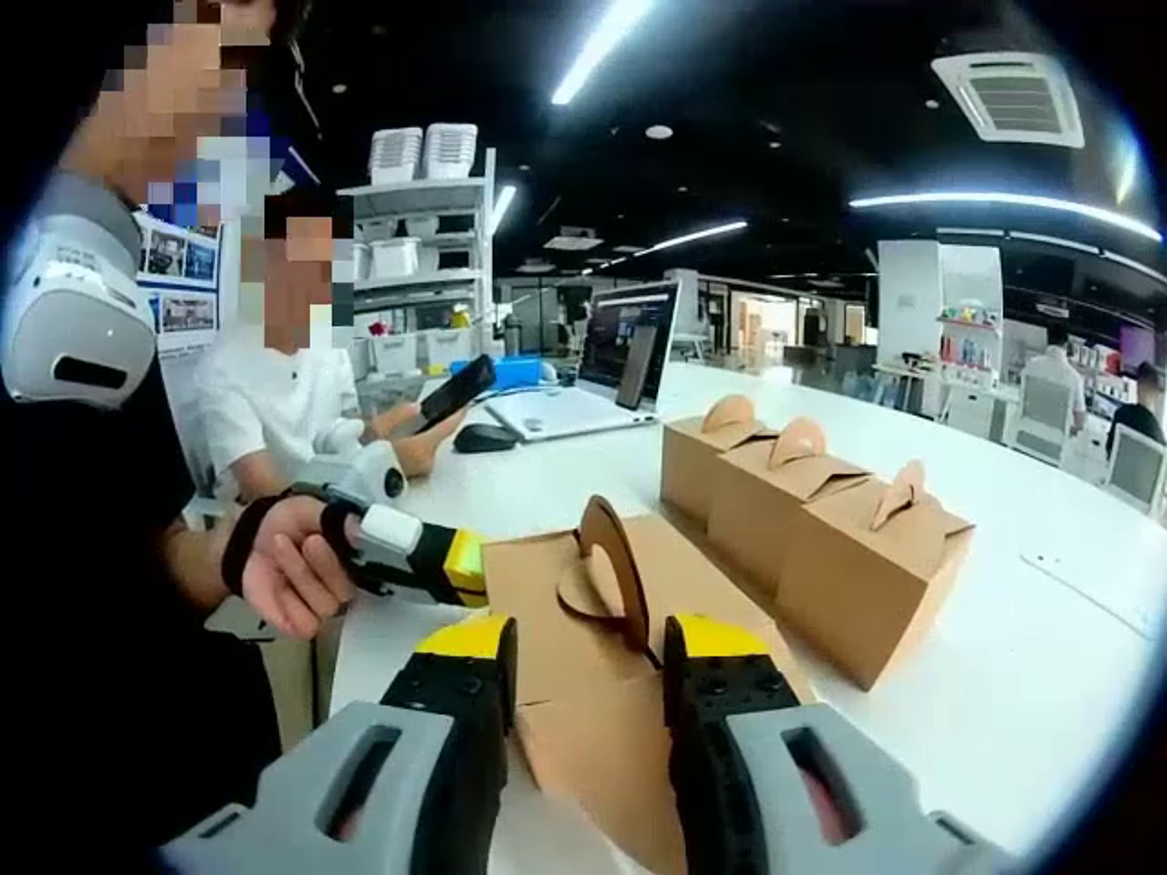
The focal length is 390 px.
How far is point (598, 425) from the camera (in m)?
0.641
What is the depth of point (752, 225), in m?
4.085
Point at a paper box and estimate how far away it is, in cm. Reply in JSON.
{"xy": [695, 442], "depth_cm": 32.6}
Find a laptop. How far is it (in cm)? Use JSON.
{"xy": [613, 392], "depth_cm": 77.8}
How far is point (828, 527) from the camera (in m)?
0.178
